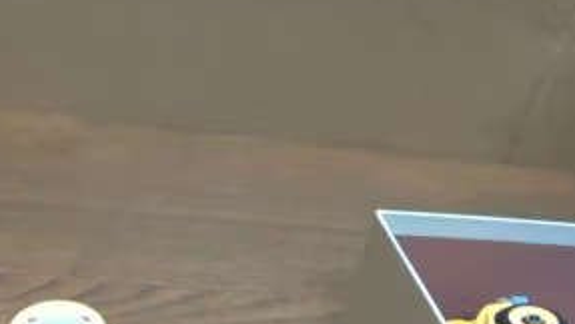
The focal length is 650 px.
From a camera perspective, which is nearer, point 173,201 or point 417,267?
point 417,267

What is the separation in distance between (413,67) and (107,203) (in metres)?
0.318

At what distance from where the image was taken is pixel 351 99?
635 mm

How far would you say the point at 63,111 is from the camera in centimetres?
59.2

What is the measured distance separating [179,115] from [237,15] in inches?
4.22

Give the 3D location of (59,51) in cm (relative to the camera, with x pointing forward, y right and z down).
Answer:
(56.7, -20.4, -9.9)

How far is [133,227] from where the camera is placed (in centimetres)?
45.0

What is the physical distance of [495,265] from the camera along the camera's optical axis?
378 mm

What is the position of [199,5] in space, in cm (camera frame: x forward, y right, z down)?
(57.1, -7.8, -13.6)

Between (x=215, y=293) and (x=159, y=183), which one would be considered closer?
(x=215, y=293)

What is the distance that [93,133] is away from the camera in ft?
1.875

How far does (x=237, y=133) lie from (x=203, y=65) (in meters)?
0.075

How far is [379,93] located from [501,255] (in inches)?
11.38

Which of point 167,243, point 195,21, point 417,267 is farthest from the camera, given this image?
point 195,21

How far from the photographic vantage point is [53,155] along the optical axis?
0.522 metres

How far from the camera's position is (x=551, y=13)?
0.631 m

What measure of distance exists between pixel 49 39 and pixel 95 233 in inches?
8.54

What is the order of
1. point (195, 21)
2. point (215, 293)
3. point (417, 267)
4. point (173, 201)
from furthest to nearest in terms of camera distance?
point (195, 21)
point (173, 201)
point (215, 293)
point (417, 267)

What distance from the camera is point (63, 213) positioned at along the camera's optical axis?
0.448 meters

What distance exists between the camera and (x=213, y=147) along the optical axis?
1.950 ft

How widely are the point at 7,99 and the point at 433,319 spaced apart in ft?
1.491

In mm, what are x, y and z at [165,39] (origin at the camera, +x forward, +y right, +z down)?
(578, -110, -109)
